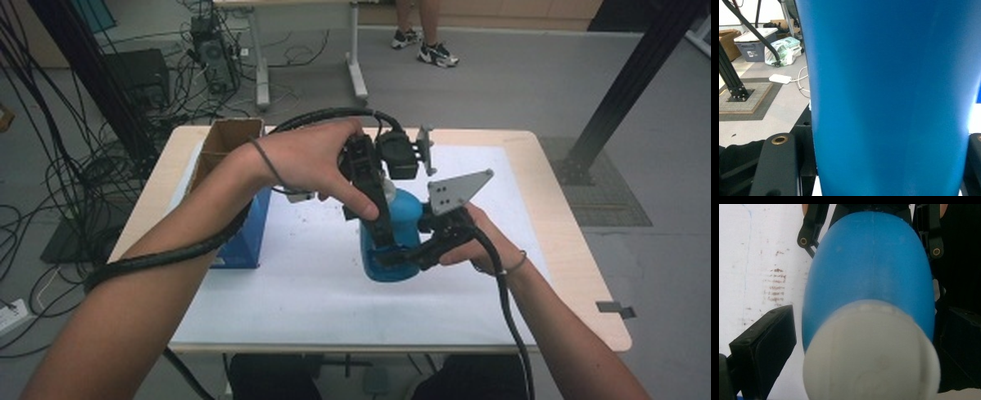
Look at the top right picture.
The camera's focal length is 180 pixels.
<question>Could you check which is nearer to the camera, pixel (868, 78) or pixel (765, 39)? Answer in a sentence.</question>
<answer>Depth-wise, of pixel (868, 78) and pixel (765, 39), the nearer is pixel (868, 78).</answer>
<question>Check whether the distance from the camera to the blue wall at pixel (890, 94) is below 0.02 metres.</question>
<answer>No.</answer>
<question>I'd like to know which is nearer the camera: pixel (720, 129) or pixel (738, 37). Answer in a sentence.</question>
<answer>Between pixel (720, 129) and pixel (738, 37), the one that comes first in depth is pixel (720, 129).</answer>
